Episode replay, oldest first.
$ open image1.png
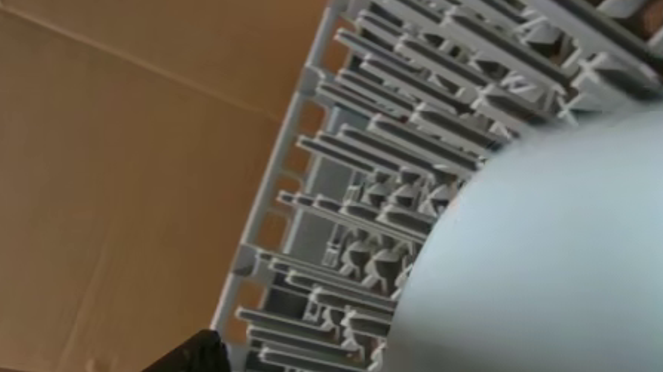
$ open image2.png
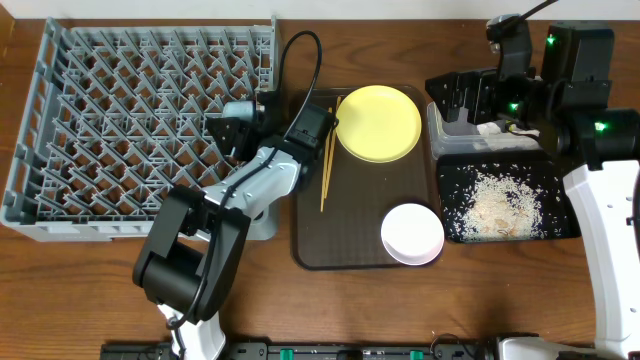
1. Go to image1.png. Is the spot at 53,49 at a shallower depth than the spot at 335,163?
no
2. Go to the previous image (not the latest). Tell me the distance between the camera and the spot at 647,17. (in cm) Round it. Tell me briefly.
Approximately 23 centimetres.
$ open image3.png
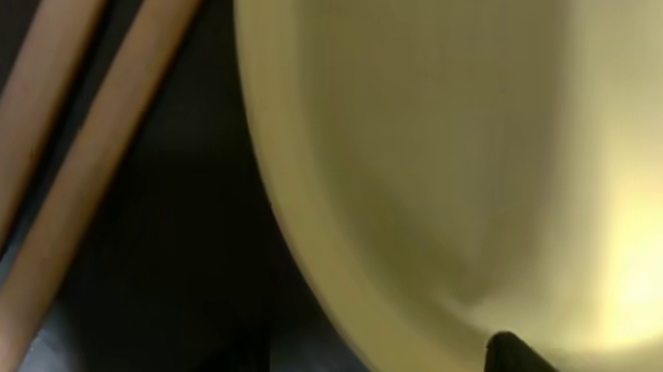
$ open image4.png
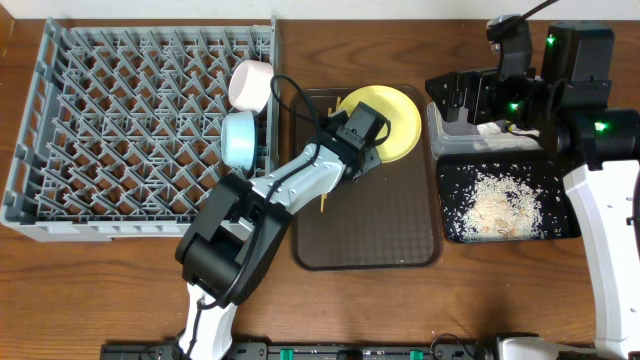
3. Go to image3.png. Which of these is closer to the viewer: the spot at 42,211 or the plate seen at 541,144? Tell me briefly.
The spot at 42,211 is closest.
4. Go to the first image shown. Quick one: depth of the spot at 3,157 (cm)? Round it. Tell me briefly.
Maybe 55 centimetres.
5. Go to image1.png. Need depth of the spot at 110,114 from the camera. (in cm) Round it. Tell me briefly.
About 58 centimetres.
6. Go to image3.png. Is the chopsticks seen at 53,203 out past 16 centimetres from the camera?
no
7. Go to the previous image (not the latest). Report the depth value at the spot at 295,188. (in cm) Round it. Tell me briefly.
About 8 centimetres from the camera.
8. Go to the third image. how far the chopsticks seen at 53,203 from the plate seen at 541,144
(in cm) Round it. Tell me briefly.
It's about 10 centimetres.
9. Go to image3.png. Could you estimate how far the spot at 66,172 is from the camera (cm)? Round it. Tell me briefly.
8 centimetres.
